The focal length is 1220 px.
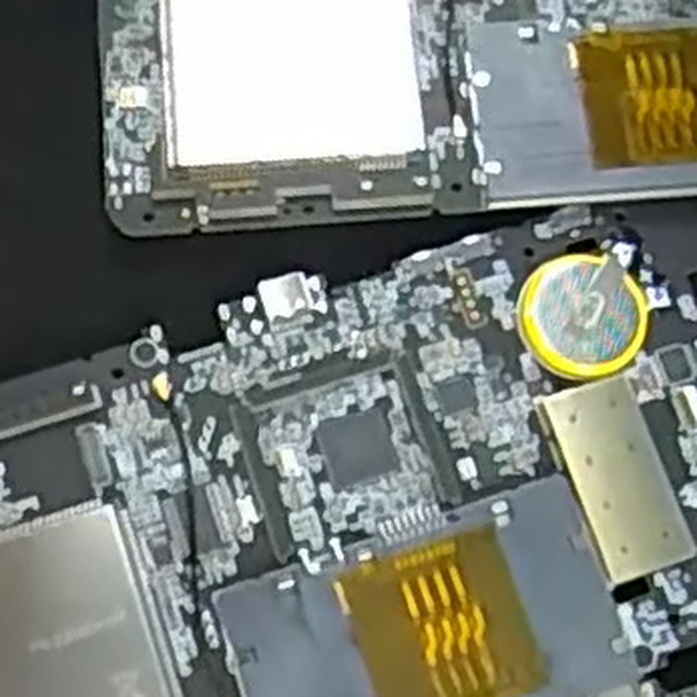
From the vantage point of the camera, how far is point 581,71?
205 mm

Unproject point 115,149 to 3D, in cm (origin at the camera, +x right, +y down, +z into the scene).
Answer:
(-3.9, -3.3, 20.0)

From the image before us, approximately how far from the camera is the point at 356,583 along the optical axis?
186 mm

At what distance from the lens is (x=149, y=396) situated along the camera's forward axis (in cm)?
19.1

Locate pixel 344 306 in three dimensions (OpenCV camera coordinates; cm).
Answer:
(-0.1, -0.7, 19.7)

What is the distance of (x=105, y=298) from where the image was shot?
198 mm

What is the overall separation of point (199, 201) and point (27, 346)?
0.118 feet

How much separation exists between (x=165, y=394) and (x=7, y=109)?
0.06 metres

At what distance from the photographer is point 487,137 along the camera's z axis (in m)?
0.20

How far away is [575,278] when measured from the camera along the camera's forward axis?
198 millimetres

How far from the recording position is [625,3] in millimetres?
211

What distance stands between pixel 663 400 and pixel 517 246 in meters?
0.03

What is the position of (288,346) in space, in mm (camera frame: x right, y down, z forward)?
(-10, 0, 195)

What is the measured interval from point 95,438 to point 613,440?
8.1 centimetres

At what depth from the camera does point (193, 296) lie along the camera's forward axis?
7.77 inches

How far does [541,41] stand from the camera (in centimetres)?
20.4

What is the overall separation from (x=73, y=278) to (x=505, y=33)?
3.27 inches

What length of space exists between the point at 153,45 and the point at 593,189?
0.256 ft
